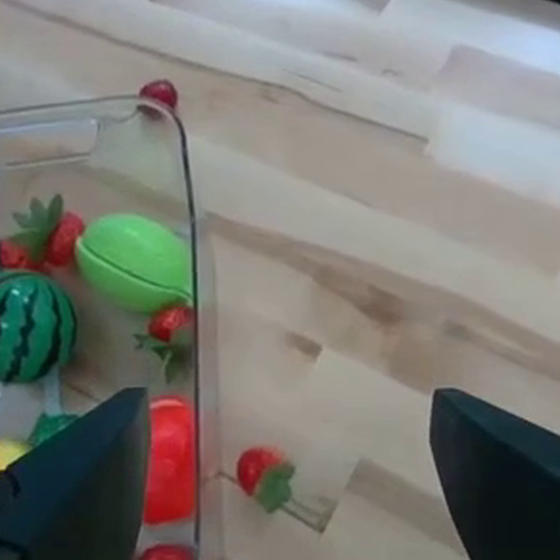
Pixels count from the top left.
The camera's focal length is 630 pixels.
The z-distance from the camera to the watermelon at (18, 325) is 31.6 cm.
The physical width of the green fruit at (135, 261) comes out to 6.3 cm.
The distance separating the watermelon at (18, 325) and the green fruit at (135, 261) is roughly 6.7 cm.
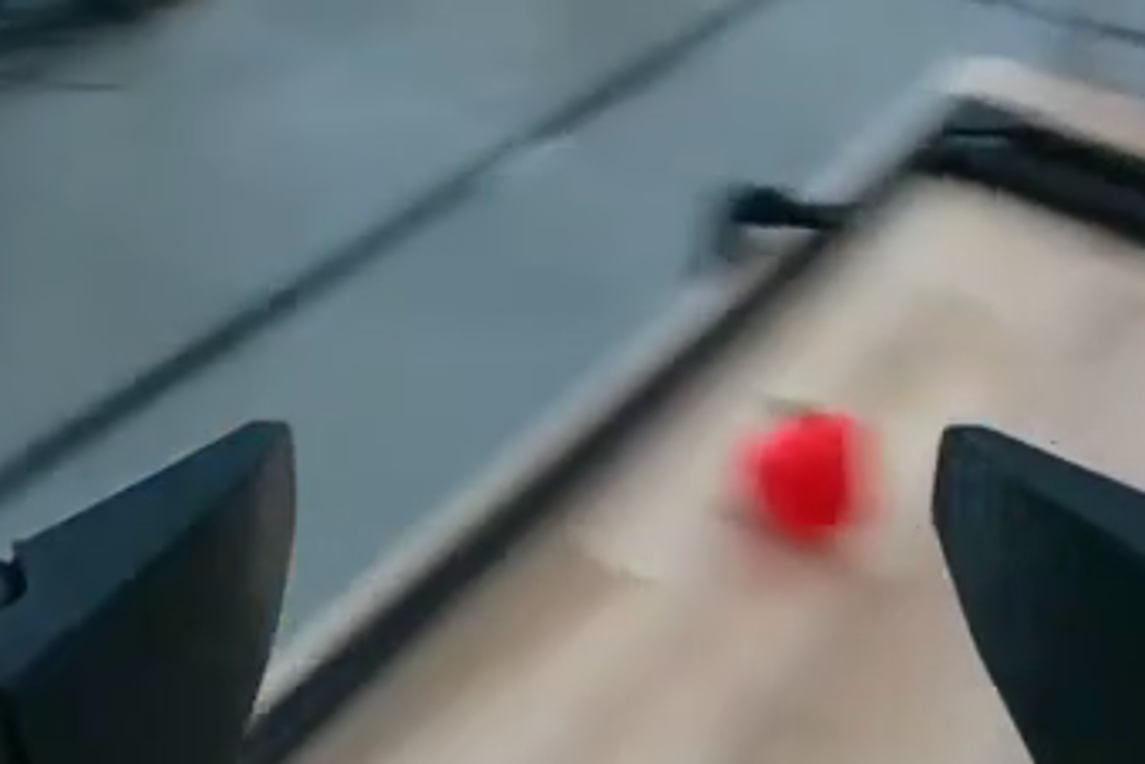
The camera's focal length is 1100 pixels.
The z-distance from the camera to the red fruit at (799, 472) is 47.7 cm.
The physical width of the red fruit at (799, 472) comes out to 4.7 cm.
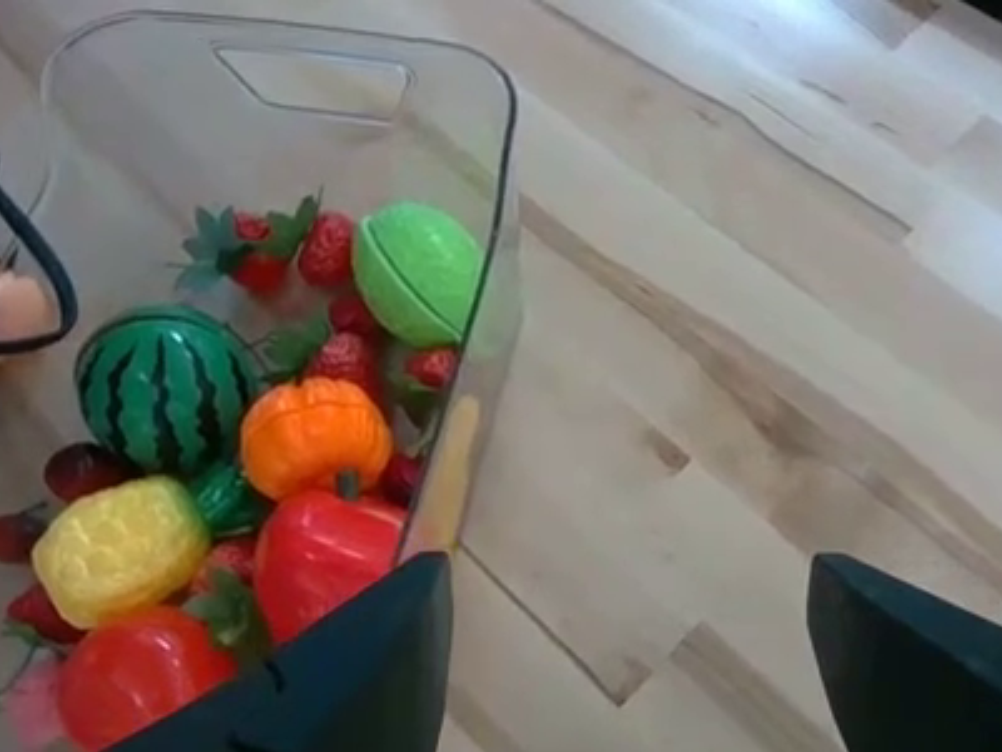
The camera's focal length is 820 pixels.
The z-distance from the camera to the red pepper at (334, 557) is 25.5 cm.
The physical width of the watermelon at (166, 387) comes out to 5.9 cm.
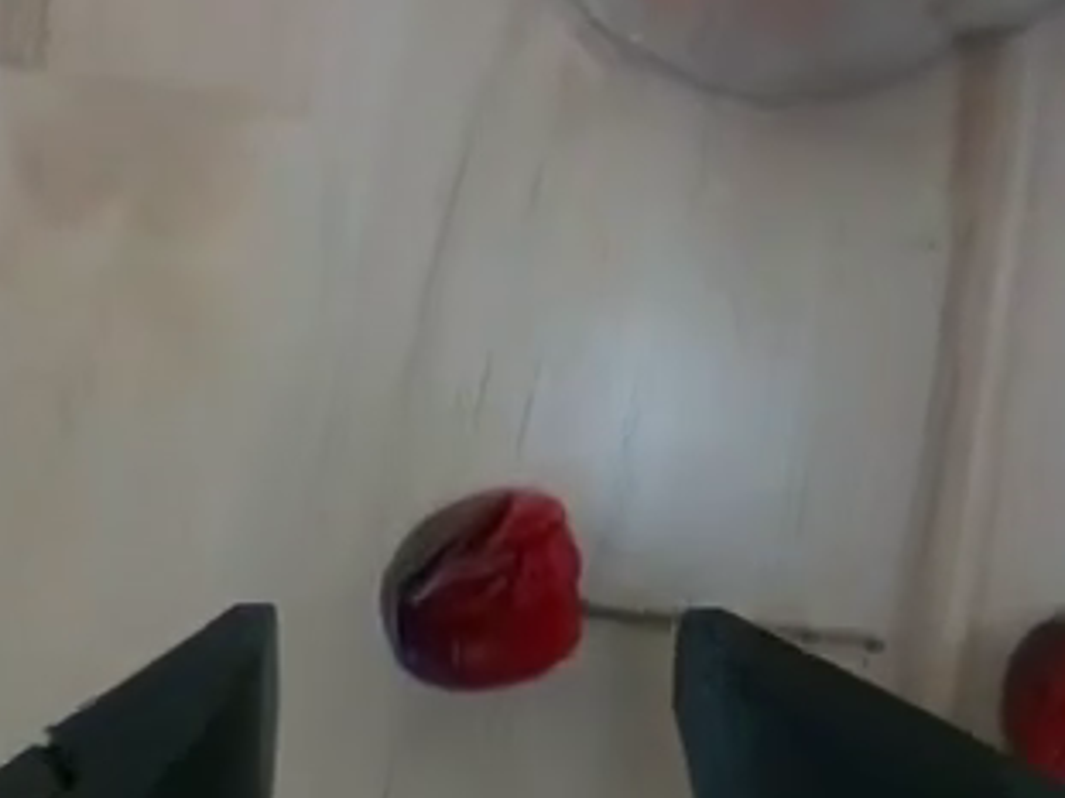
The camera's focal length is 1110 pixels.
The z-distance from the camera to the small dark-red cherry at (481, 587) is 10.9 cm.
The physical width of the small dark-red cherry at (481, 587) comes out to 2.0 cm.
